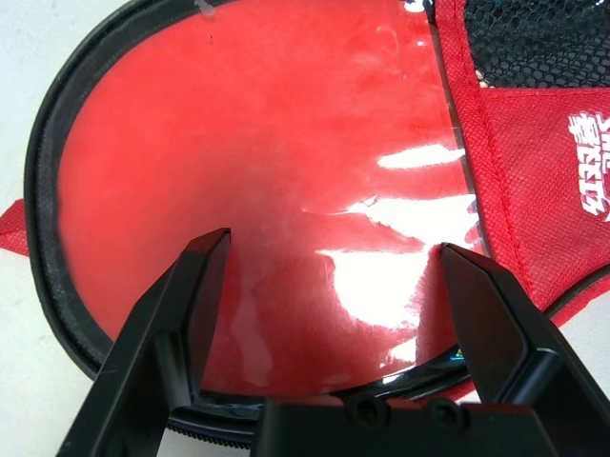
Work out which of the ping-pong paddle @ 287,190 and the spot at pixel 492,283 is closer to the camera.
the spot at pixel 492,283
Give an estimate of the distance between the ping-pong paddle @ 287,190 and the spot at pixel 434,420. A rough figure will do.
about 0.11 m
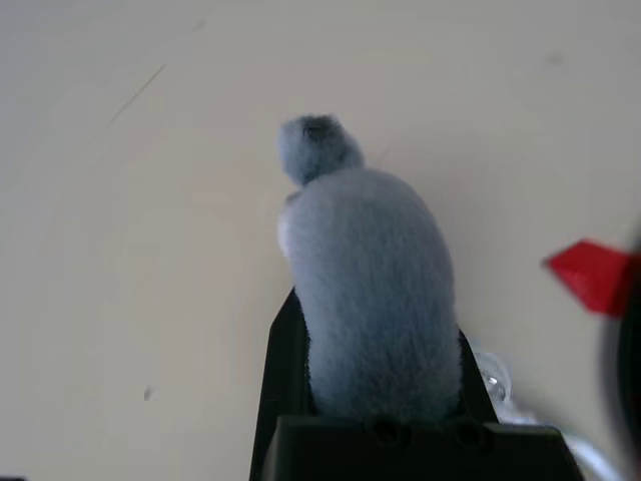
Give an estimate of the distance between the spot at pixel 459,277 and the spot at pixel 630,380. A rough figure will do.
about 0.08 m
